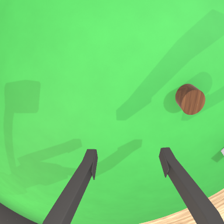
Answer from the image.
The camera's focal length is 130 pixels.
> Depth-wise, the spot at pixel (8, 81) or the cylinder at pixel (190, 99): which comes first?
the cylinder at pixel (190, 99)
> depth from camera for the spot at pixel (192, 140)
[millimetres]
approx. 177 mm
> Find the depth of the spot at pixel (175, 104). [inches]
approx. 5.9 in
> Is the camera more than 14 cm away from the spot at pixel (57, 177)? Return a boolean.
true
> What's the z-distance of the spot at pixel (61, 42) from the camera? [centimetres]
approx. 12.3 cm
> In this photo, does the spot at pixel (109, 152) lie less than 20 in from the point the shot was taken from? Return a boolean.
true
